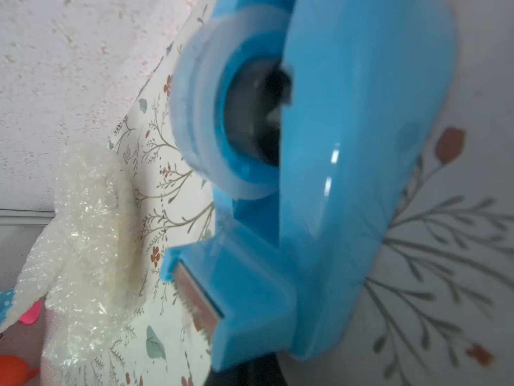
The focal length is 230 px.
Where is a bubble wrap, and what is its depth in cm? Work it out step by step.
Pixel: (81, 267)
Edge pixels: (48, 363), (124, 170)
Apparent size = √((124 - 48)² + (363 - 170)²) = 207 px
Actual size ≈ 16.4 cm
Distance from the camera = focal length · actual size / apparent size = 230 · 16.4 / 207 = 18.2 cm
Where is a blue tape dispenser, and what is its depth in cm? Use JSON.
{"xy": [314, 72], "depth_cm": 4.2}
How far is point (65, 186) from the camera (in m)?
0.210
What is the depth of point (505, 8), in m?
0.055
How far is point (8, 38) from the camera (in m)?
0.218
